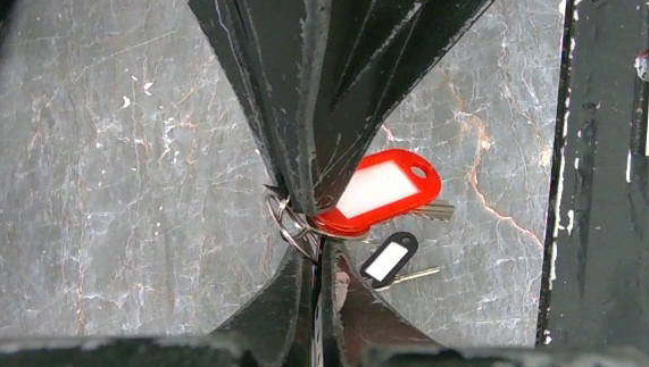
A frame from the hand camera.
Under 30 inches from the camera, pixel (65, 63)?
yes
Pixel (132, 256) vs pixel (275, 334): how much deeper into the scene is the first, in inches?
approx. 12.9 inches
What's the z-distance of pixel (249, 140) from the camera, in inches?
approx. 15.4 inches
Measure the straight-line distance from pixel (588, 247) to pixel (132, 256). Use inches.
approx. 13.3 inches
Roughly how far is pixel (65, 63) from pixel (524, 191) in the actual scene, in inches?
approx. 16.7 inches
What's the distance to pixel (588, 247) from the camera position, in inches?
approx. 11.9 inches
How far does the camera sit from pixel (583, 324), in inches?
approx. 11.6 inches
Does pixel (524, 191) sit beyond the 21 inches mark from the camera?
no
